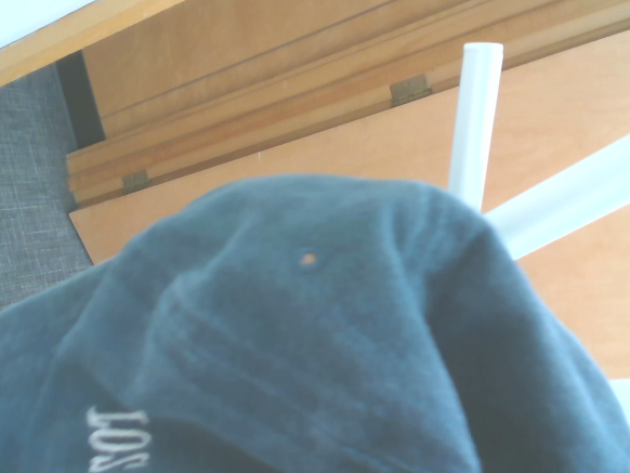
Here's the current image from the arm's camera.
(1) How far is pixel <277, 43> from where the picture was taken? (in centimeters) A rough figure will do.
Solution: 171 centimeters
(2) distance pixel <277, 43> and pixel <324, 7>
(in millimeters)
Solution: 156 millimeters
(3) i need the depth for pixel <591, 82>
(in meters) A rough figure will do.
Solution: 1.36 meters
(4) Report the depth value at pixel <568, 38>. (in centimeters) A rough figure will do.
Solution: 139 centimeters
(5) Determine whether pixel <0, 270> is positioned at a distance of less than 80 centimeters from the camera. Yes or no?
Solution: no
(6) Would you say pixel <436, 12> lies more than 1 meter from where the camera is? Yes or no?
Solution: yes
